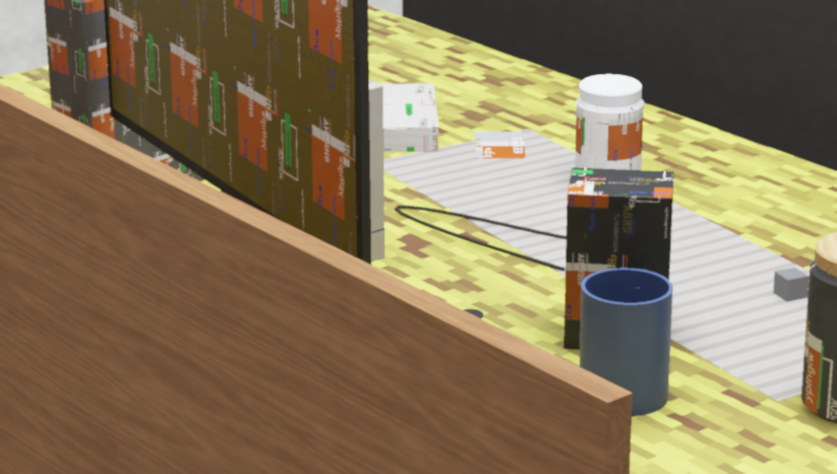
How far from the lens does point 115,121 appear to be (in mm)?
2298

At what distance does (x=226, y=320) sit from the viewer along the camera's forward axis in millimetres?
1644

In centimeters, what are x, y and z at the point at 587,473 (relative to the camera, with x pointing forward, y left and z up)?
(135.7, -10.1, -14.1)

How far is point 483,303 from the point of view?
2.11 m

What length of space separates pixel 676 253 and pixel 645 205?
0.27 m

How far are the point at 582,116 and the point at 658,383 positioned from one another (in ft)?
1.69

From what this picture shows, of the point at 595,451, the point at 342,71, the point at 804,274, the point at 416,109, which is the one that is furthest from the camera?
the point at 416,109

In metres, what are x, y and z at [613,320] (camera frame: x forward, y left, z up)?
(1.863, -0.159, -0.068)

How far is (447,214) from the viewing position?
231.3 cm

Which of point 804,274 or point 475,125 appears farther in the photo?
point 475,125

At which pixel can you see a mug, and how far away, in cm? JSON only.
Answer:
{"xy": [628, 333], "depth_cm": 186.4}

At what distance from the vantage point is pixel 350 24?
70.81 inches

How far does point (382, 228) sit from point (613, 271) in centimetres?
34.1

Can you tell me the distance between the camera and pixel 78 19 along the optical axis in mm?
2237

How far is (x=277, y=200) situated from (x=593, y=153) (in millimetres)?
482

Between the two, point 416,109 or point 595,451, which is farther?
point 416,109

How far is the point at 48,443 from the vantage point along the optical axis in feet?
6.31

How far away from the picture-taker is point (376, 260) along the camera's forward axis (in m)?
2.20
